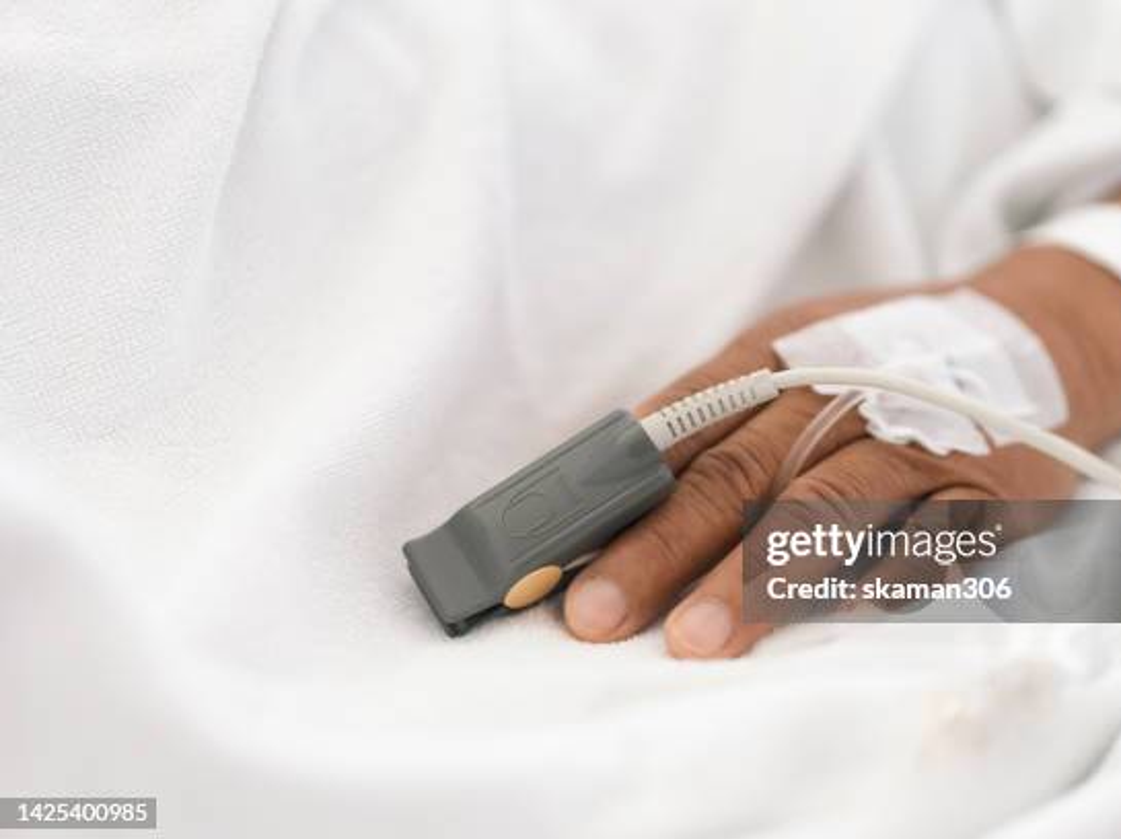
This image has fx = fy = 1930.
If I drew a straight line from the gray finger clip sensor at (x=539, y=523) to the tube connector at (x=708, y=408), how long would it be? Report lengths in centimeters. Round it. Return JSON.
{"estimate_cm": 5}
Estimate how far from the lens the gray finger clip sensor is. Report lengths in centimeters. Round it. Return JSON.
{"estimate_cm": 40}
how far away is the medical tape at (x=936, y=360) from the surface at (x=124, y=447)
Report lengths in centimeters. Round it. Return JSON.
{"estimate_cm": 19}
